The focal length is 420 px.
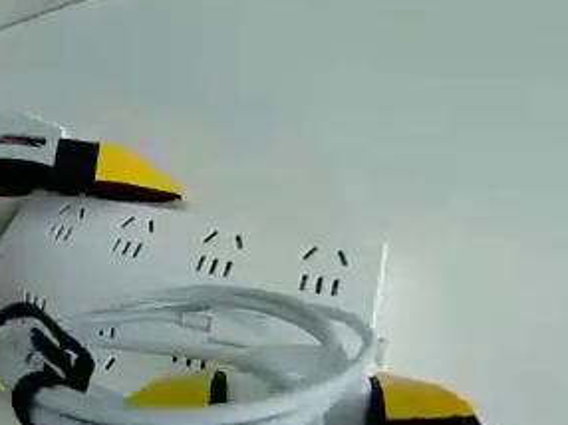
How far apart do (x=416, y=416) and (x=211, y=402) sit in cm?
4.9

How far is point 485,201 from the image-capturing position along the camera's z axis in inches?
7.89

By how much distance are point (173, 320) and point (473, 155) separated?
0.17 meters

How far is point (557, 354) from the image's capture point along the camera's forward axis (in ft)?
0.53

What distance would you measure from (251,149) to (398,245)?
0.319 ft

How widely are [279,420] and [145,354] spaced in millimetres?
105

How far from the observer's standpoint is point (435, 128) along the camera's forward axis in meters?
0.22

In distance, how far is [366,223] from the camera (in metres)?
0.21

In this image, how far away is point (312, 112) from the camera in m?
0.24

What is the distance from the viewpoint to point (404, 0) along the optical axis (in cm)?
27.0

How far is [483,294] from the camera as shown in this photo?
182 millimetres

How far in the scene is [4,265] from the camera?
7.77 inches

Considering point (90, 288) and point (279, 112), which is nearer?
point (90, 288)

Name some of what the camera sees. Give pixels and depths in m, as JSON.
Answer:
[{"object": "strip", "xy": [199, 257], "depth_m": 0.185}]

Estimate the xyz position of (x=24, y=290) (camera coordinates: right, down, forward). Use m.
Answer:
(-0.138, 0.042, 0.190)

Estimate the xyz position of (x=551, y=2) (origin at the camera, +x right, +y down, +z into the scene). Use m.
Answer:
(0.211, -0.165, 0.253)

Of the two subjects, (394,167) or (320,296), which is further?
(394,167)
